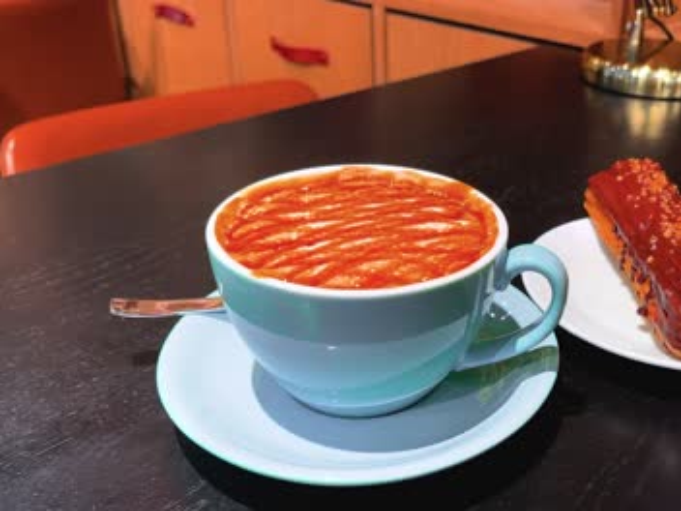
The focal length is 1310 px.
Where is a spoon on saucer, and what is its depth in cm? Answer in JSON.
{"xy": [163, 306], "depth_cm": 55.1}
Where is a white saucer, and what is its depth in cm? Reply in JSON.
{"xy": [331, 442], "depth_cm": 48.8}
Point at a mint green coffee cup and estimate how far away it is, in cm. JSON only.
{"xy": [380, 324], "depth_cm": 46.8}
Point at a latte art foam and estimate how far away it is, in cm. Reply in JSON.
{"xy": [356, 229], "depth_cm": 50.5}
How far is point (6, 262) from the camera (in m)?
0.62
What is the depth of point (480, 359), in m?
0.52
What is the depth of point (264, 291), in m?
0.47
